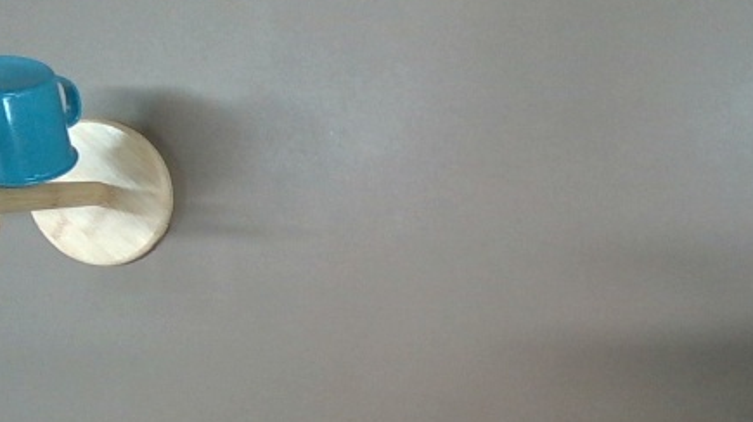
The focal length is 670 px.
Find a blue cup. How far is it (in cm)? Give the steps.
Location: (12, 121)
Opposite edges: (10, 55), (24, 184)
Size in the image = √((24 - 10)² + (184 - 55)²) = 130 px
True size ≈ 9.1 cm
Depth = focal length × true size / size in the image = 670 × 9.1 / 130 = 46.9 cm
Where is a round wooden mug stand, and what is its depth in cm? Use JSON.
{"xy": [104, 213], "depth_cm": 60.0}
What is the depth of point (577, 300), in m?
0.614
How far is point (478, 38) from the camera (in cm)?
57.8
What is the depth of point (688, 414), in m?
0.628
